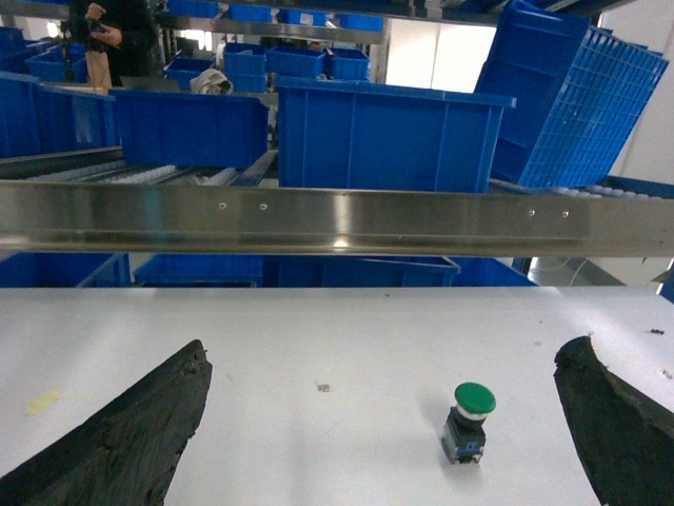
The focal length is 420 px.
which one closer to camera, the big blue plastic bin at [365, 136] or the green button? Answer: The green button is nearer the lens.
What's the big blue plastic bin at [365, 136]'s width? No need to be exact. Answer: Something like 14 cm.
Work out how far the shiny metal shelf rail at [394, 221] is from the camera's viewpoint. No need to be exact. Answer: Estimated at 61 cm.
The big blue plastic bin at [365, 136] — how long is it? No need to be exact. Answer: About 31 cm, I think.
Before the grasp: does the green button fit within a 1 cm grip aperture? Return a boolean. Answer: false
